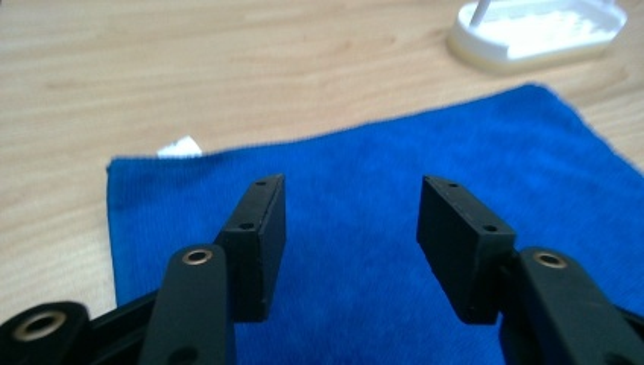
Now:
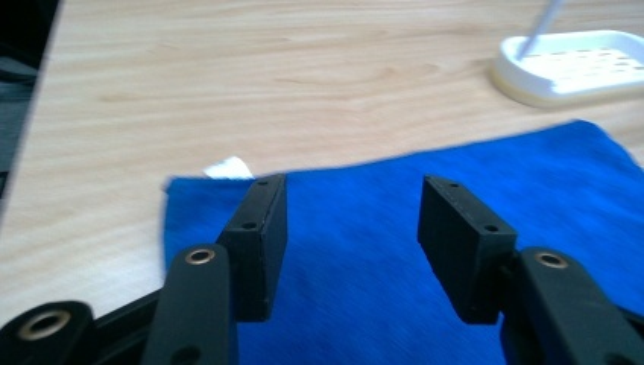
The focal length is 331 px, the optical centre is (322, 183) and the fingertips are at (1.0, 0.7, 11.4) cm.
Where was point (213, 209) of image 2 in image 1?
[164, 188]
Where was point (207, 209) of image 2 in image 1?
[158, 188]
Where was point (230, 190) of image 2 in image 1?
[180, 169]
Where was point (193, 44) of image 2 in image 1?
[145, 27]
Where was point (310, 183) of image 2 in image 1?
[265, 159]
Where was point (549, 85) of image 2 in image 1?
[505, 51]
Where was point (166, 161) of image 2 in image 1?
[117, 145]
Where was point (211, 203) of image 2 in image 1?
[162, 182]
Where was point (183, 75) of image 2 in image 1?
[134, 58]
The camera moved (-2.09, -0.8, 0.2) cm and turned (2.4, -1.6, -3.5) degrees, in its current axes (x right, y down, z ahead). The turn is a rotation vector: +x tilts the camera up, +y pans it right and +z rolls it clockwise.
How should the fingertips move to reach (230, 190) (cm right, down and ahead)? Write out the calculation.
Same point in image 1: (180, 169)
Lens distortion: small
With the camera's turn undone = (180, 169) rotated by (-2.4, 1.6, 3.5) degrees = (192, 175)
Parallax in x = 192 - 230 = -38 px
Pixels from centre = 192 - 322 = -130 px
Depth = (focal length * move right - pixels from centre * move ahead) / parallax = (331 * (-2.09) - (-130) * 0.2) / (-38) = (-691.79 - (-26)) / (-38) = -665.79 / (-38) = 17.5 cm
Right of the camera = (x - centre x) * depth / focal length = (230 - 322) * 17.5 / 331 = -4.9 cm
Down from the camera = (y - centre y) * depth / focal length = (190 - 183) * 17.5 / 331 = 0.4 cm
Offset = (right, down, depth) - fingertips = (-4.9, 0.4, 17.5) - (1.0, 0.7, 11.4) = (-5.9, -0.3, 6.1) cm
If I closed now, would that point be between the fingertips? no
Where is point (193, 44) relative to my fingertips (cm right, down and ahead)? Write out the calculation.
Same point in image 1: (145, 27)
Lens distortion: small
With the camera's turn undone = (145, 27) rotated by (-2.4, 1.6, 3.5) degrees = (169, 36)
Parallax in x = 169 - 193 = -24 px
Pixels from centre = 169 - 322 = -153 px
Depth = (focal length * move right - pixels from centre * move ahead) / parallax = (331 * (-2.09) - (-153) * 0.2) / (-24) = (-691.79 - (-30.6)) / (-24) = -661.19 / (-24) = 27.5 cm
Right of the camera = (x - centre x) * depth / focal length = (193 - 322) * 27.5 / 331 = -10.7 cm
Down from the camera = (y - centre y) * depth / focal length = (44 - 183) * 27.5 / 331 = -11.5 cm
Offset = (right, down, depth) - fingertips = (-10.7, -11.5, 27.5) - (1.0, 0.7, 11.4) = (-11.7, -12.2, 16.1) cm
If I closed now, would that point be between the fingertips? no
